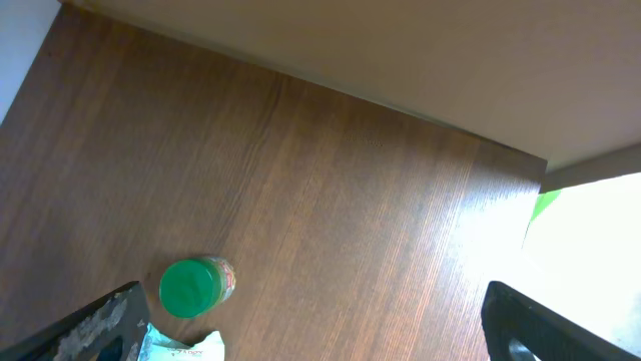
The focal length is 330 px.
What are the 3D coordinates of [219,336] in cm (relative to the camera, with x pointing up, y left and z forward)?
(-21.0, 13.0, 43.2)

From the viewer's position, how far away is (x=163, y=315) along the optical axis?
1.482 ft

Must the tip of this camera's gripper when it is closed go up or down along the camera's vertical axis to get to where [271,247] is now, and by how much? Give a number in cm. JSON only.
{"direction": "down", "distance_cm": 6.0}

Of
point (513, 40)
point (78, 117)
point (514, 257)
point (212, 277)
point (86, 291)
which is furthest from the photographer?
point (78, 117)

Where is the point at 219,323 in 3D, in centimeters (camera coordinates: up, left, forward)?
(-19.8, 13.4, 44.5)

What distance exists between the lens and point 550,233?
752 millimetres

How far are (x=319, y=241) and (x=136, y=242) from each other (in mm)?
268

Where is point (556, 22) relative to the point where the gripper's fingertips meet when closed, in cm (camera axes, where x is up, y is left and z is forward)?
(15.4, -18.2, 14.9)

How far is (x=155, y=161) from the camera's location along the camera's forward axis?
1.602 ft

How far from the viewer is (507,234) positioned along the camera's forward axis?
0.44m

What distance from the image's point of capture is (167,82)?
50.8cm

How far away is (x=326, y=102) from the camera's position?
0.48 m

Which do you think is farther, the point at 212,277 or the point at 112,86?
the point at 112,86

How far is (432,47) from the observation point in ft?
1.06

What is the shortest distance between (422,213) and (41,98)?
62.1 cm

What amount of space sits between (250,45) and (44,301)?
0.47 meters

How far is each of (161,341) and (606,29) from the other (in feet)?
1.83

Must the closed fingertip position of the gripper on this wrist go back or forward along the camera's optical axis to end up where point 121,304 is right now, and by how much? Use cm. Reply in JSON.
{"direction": "back", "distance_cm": 1.8}

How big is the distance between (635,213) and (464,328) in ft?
2.23

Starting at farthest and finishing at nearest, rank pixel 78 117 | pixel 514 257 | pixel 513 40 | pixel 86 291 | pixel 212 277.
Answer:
pixel 78 117 → pixel 86 291 → pixel 514 257 → pixel 212 277 → pixel 513 40

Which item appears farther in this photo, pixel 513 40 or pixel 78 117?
pixel 78 117

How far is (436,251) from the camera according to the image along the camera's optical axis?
0.44m

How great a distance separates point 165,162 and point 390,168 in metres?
0.33

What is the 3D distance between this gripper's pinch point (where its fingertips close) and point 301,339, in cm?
38.5

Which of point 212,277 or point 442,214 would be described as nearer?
point 212,277

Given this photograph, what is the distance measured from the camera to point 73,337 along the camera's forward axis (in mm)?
66

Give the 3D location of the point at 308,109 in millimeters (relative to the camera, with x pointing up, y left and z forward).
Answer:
(103, 13, 485)
